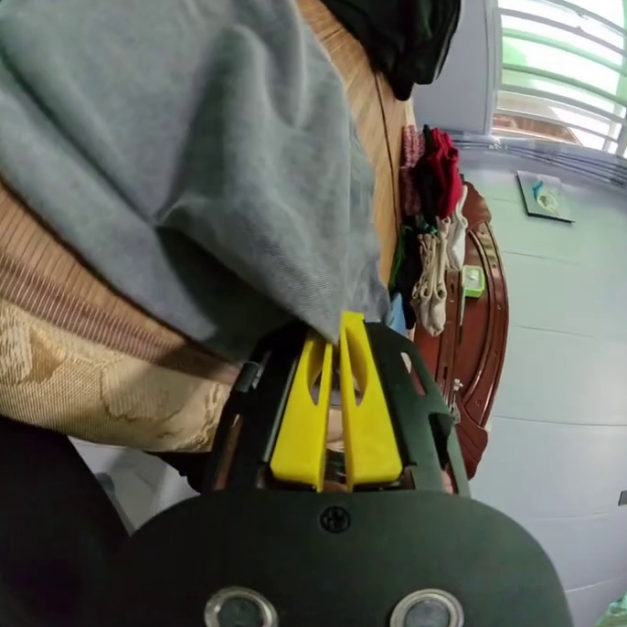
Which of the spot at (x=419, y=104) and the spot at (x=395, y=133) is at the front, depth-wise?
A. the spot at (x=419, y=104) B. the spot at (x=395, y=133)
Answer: B
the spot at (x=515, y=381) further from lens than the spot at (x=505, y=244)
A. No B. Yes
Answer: A
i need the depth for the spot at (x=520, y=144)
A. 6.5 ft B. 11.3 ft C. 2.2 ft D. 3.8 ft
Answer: A
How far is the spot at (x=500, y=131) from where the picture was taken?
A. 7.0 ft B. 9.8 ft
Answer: A
